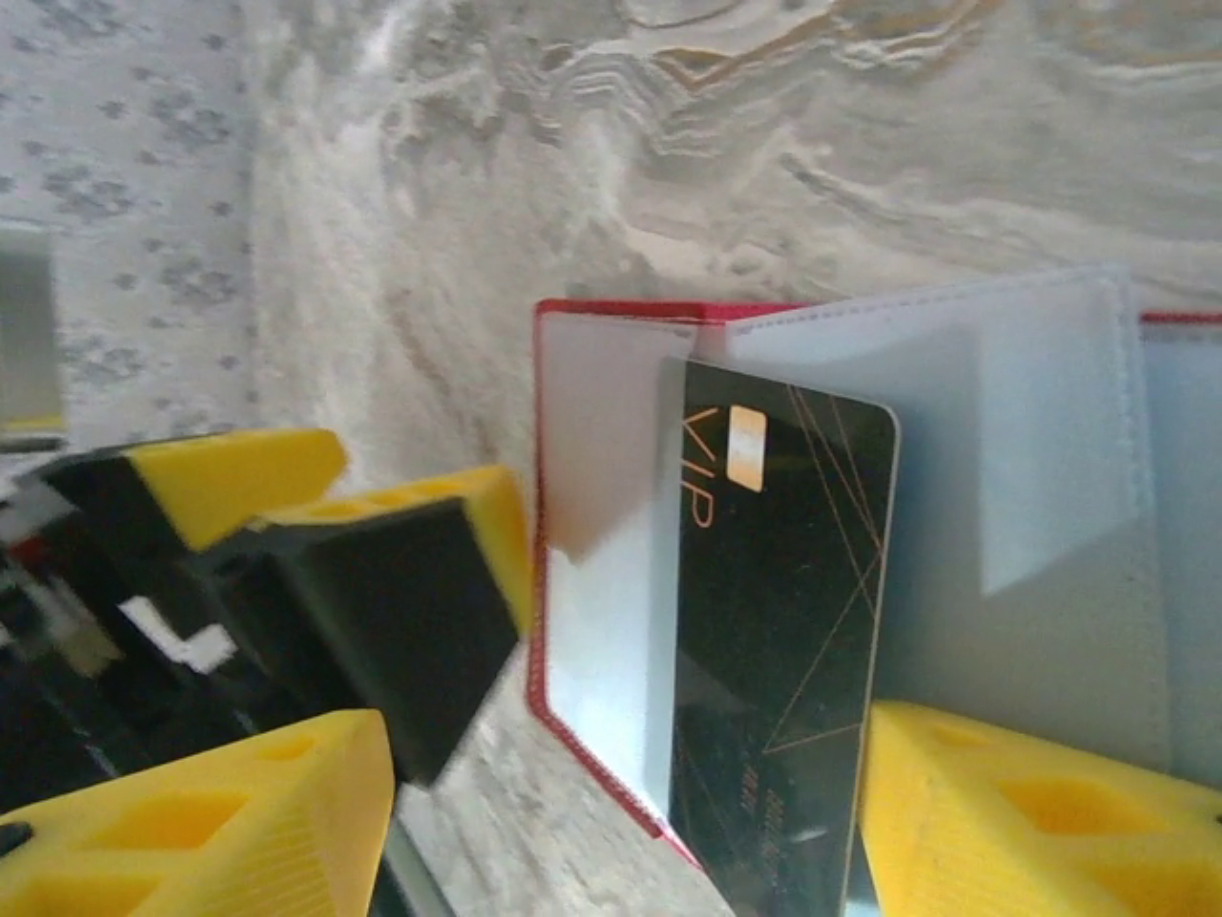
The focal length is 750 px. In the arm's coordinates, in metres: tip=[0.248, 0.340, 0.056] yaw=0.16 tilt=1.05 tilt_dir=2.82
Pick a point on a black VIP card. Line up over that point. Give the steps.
Black VIP card: pixel (783, 631)
Spot straight below the gripper: (770, 700)
Offset right in the image ≈ 0.004 m
Offset up in the image ≈ 0.011 m
Image right, in the arm's axes = (cos(yaw), sin(yaw)) = (cos(0.16), sin(0.16)) = (0.987, 0.159)
Image up, in the arm's axes = (-sin(yaw), cos(yaw)) = (-0.159, 0.987)
Move = offset right * image right + offset up * image up = 0.004 * (0.987, 0.159) + 0.011 * (-0.159, 0.987) = (0.002, 0.011) m
New position = tip + move = (0.248, 0.340) + (0.002, 0.011) = (0.250, 0.351) m
Length of the move = sqrt(0.002^2 + 0.011^2) = 0.011 m
Lined up before moving (within 0.02 m)? 0.011 < 0.02, so yes
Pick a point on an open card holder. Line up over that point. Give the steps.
Open card holder: pixel (1032, 440)
Spot straight below the gripper: (770, 700)
Offset right in the image ≈ 0.033 m
Offset up in the image ≈ 0.036 m
Image right, in the arm's axes = (cos(yaw), sin(yaw)) = (cos(0.16), sin(0.16)) = (0.987, 0.159)
Image up, in the arm's axes = (-sin(yaw), cos(yaw)) = (-0.159, 0.987)
Move = offset right * image right + offset up * image up = 0.033 * (0.987, 0.159) + 0.036 * (-0.159, 0.987) = (0.027, 0.041) m
New position = tip + move = (0.248, 0.340) + (0.027, 0.041) = (0.275, 0.381) m
Length of the move = sqrt(0.027^2 + 0.041^2) = 0.049 m
Lined up before moving (within 0.02 m)? 0.049 >= 0.02, so no
